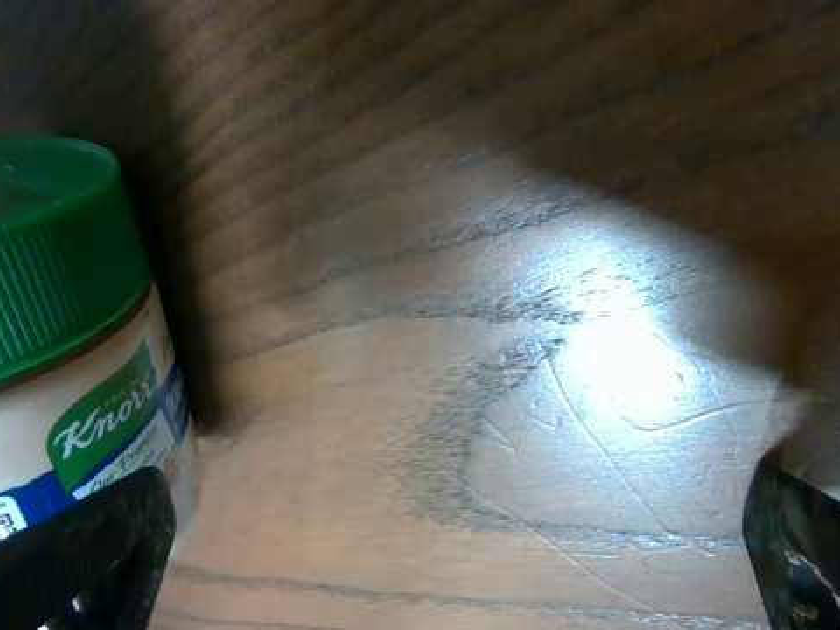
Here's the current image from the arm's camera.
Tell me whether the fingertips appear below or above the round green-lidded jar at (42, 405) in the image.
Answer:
below
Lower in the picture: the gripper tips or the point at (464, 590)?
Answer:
the point at (464, 590)
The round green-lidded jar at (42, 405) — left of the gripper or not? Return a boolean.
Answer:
true
